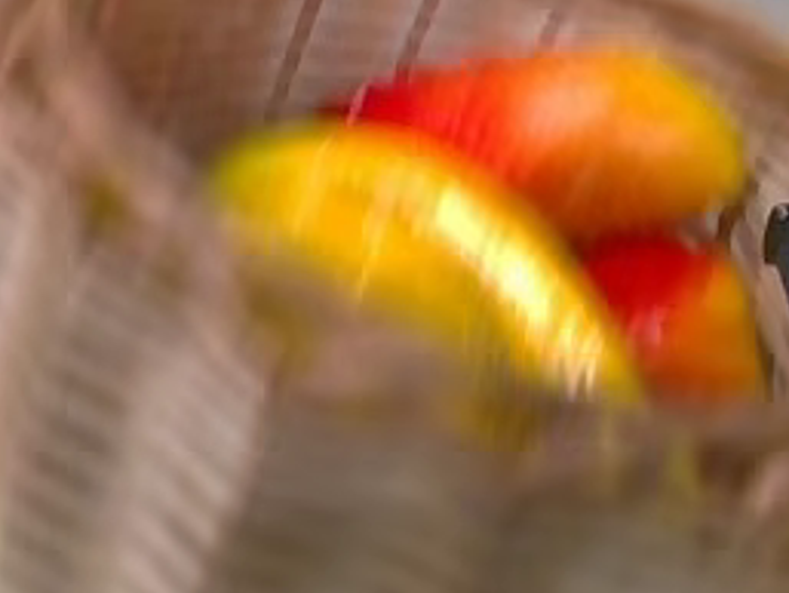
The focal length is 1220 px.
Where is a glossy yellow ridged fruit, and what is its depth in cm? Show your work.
Position in the image: (376, 207)
Endpoints: (241, 145), (622, 336)
Size in pixels = √((622 − 241)² + (336 − 145)²) = 426 px
True size ≈ 9.6 cm
Depth = focal length × true size ÷ size in pixels = 1220 × 9.6 ÷ 426 = 27.5 cm
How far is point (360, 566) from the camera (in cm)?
17.4
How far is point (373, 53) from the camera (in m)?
0.326
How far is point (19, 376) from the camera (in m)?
0.195
